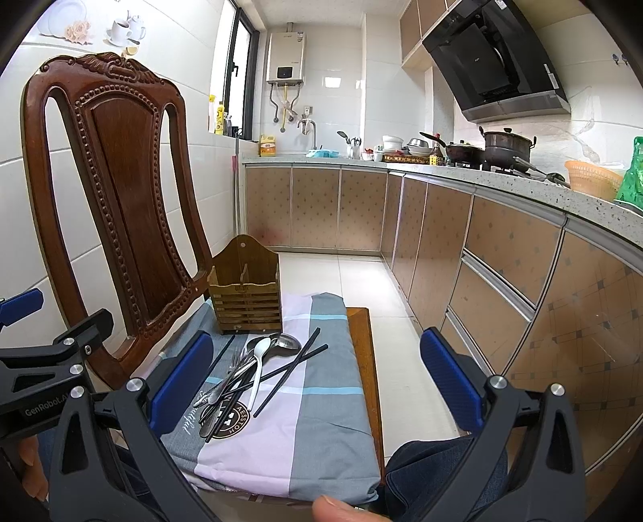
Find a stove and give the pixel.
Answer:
(510, 172)

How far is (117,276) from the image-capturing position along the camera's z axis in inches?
11.65

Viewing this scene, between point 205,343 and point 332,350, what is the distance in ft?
1.25

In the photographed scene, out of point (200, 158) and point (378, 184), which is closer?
point (200, 158)

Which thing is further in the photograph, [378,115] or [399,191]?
[378,115]

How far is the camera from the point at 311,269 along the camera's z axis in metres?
1.80

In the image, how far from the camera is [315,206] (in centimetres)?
192.6

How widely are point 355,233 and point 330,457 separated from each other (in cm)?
184.1

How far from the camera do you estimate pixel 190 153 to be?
1001mm

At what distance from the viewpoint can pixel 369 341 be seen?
48.3cm

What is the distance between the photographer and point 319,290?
1.52 m

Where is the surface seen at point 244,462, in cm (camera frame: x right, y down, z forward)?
(-9.6, 25.9, 22.8)

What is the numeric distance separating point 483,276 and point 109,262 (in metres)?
0.89

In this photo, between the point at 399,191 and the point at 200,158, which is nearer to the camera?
the point at 200,158

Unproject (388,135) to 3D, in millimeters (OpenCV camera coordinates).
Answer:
(585, -1058, 1848)

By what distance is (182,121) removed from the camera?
1.490 feet

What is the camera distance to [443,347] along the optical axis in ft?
0.29

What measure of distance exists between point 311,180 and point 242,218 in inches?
23.82
